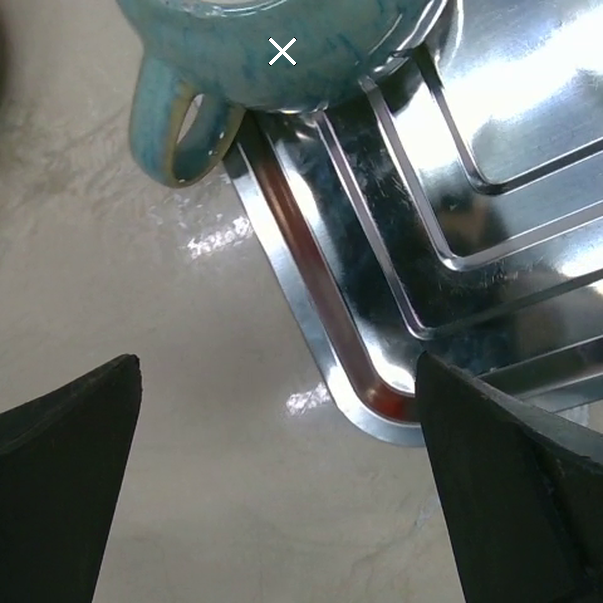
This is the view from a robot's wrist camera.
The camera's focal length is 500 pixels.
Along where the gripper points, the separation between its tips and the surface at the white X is 47 millimetres.
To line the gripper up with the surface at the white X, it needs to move 2 millimetres right.
